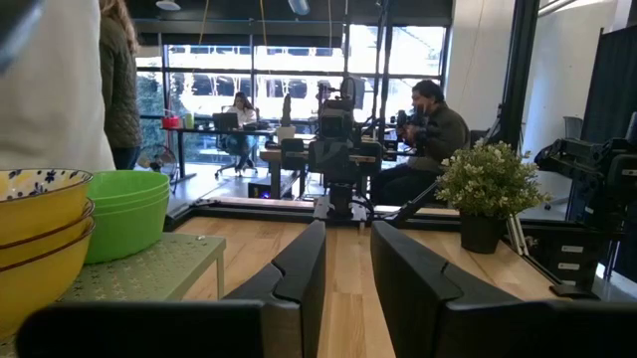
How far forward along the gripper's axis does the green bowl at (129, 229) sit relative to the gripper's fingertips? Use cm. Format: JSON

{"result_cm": 15.4}

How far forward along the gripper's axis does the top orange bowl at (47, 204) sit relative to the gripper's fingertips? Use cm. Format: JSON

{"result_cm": 5.4}

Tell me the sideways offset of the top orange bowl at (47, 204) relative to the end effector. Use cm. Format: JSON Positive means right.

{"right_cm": -15.1}

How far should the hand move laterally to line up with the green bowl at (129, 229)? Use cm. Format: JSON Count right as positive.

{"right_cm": -17.9}

